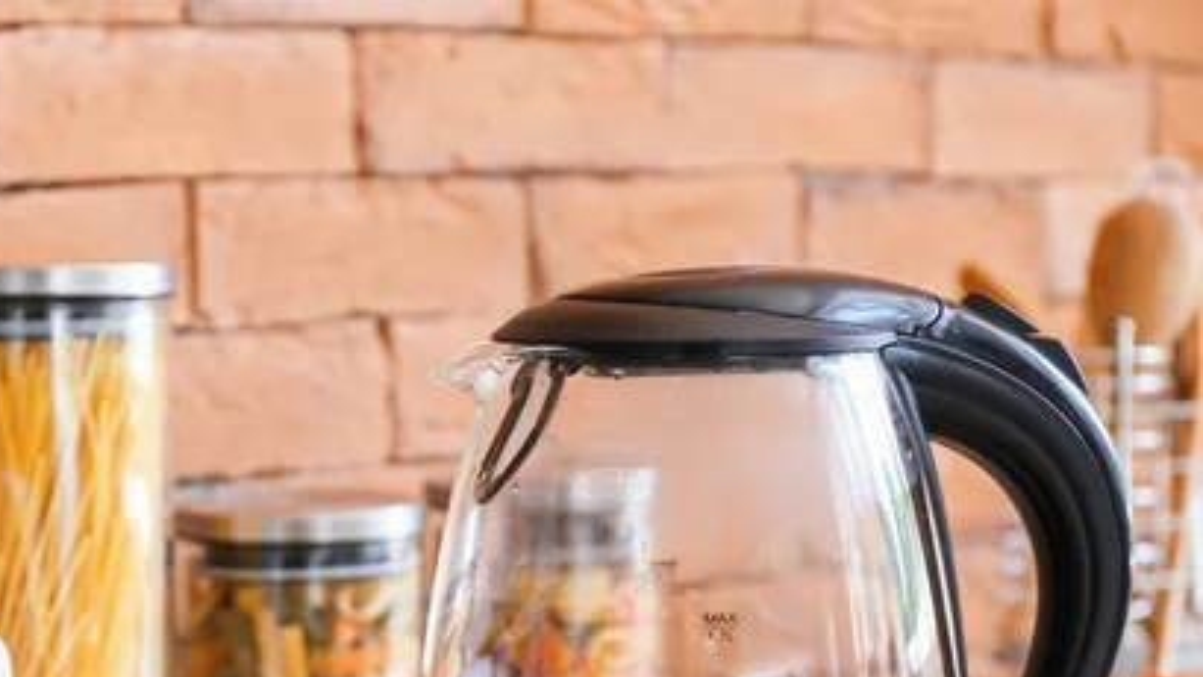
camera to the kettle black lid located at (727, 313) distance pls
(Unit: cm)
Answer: 106.0
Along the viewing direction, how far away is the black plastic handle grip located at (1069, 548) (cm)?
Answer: 110.6
